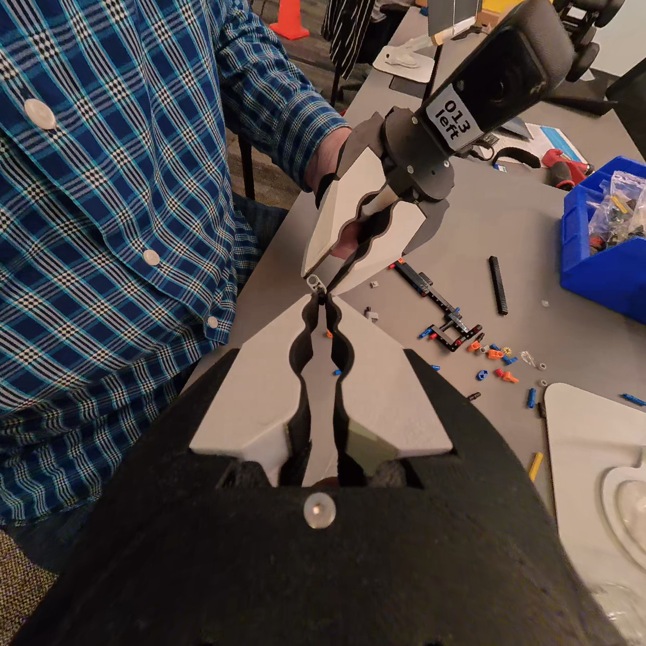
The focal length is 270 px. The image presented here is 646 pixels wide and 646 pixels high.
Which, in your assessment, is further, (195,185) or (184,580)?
(195,185)

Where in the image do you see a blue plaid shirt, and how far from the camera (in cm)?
(105, 209), 14.0 cm

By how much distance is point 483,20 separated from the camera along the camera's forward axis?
115.2 cm

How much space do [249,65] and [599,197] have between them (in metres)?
0.552

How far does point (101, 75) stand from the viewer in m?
0.125

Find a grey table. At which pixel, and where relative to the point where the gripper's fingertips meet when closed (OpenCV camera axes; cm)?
[507,216], offset (31.6, -16.8, 31.3)

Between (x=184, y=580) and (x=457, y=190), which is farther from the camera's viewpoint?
(x=457, y=190)

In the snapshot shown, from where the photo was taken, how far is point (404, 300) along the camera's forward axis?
34.3 centimetres

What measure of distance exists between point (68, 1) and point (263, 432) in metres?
0.185

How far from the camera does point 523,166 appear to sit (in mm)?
598

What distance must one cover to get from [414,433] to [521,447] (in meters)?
0.284

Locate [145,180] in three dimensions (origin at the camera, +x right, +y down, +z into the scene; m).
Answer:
(-0.103, -0.083, 0.157)

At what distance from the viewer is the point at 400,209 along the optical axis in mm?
193

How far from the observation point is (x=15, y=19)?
0.323 feet

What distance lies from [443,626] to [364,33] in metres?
2.271

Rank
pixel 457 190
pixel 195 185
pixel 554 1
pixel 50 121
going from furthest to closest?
1. pixel 554 1
2. pixel 457 190
3. pixel 195 185
4. pixel 50 121

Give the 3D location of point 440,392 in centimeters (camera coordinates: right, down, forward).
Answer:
(3.4, 2.0, 7.9)

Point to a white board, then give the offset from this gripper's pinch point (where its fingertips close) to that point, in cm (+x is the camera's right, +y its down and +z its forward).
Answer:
(594, 454), offset (27.2, 14.7, 11.9)

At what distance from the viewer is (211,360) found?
0.880ft

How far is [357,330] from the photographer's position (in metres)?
0.104
